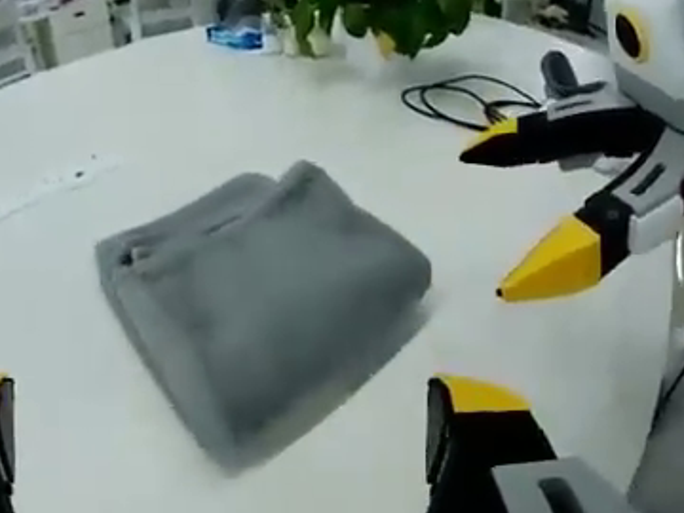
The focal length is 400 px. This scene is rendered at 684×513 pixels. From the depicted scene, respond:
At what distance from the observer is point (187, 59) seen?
719mm

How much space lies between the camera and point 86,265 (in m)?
0.291

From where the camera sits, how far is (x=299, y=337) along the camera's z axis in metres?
0.234

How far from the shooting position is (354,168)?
437 mm

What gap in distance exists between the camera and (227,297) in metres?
0.247

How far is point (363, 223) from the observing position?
304mm

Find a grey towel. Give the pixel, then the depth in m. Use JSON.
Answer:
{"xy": [266, 299], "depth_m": 0.247}

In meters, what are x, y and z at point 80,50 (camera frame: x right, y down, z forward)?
(-1.594, -1.292, 1.897)

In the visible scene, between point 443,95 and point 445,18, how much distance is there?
0.452 ft

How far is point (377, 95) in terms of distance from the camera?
1.976 feet

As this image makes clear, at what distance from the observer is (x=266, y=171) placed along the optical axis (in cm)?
41.6

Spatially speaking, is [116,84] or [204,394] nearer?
[204,394]

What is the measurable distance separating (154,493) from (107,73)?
802 mm

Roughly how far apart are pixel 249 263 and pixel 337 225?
2.83 inches

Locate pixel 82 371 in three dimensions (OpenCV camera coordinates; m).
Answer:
(-0.166, 0.084, 0.222)

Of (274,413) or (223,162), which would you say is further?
(223,162)

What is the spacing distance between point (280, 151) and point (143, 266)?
243 mm

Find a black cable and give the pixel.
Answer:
[464,97]

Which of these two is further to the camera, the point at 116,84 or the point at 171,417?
the point at 116,84
